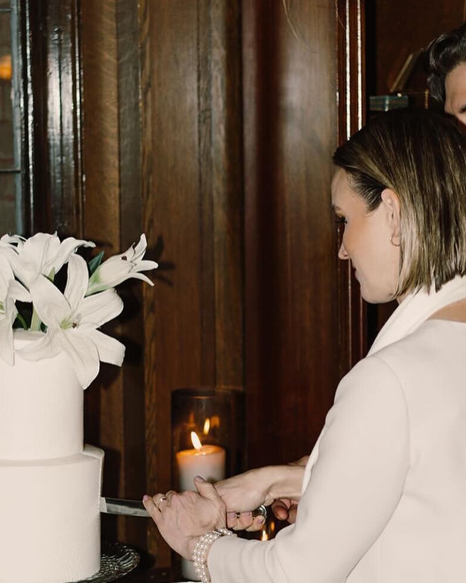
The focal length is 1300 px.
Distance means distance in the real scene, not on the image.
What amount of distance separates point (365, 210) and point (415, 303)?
142mm

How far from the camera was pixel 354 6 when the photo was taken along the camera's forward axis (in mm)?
2728

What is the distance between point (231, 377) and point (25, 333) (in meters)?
1.23

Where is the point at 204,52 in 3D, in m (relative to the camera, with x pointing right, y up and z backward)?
(-0.07, 0.57, -3.10)

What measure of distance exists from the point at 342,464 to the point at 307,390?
1335 mm

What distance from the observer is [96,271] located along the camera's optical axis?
207cm

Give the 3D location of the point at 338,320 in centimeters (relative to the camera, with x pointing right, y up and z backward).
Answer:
(23, -6, -282)

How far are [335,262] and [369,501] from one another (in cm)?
130

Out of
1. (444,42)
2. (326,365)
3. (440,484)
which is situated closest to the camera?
(440,484)

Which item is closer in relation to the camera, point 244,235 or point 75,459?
point 75,459

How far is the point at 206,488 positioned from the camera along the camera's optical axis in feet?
6.67

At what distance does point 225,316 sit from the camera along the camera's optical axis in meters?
3.18

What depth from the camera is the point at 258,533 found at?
7.94ft

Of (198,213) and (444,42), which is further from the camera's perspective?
(198,213)

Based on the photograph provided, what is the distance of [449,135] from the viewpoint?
1.71 metres

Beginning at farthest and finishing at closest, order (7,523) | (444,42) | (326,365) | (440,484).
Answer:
(326,365)
(444,42)
(7,523)
(440,484)

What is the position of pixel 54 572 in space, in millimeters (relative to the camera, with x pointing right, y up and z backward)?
(-268, -420, -1944)

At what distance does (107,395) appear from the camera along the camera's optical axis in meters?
3.15

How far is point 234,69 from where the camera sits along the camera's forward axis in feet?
10.2

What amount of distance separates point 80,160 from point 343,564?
1668 mm

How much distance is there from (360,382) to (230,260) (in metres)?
1.60

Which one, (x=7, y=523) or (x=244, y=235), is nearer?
(x=7, y=523)

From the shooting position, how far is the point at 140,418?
3.15 metres
